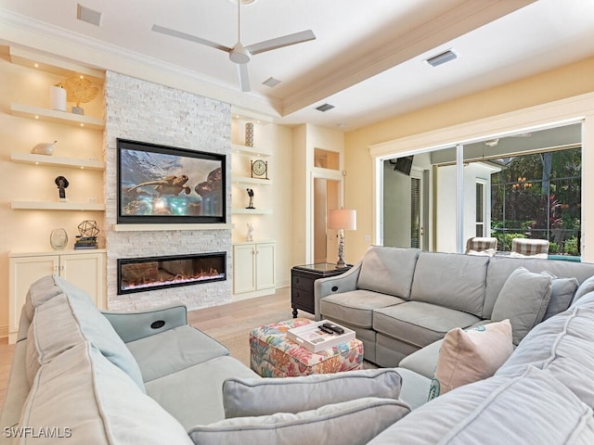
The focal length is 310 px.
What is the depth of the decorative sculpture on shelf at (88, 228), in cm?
397.7
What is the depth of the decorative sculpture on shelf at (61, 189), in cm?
373.4
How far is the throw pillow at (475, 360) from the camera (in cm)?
101.0
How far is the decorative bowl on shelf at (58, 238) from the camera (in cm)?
369.1
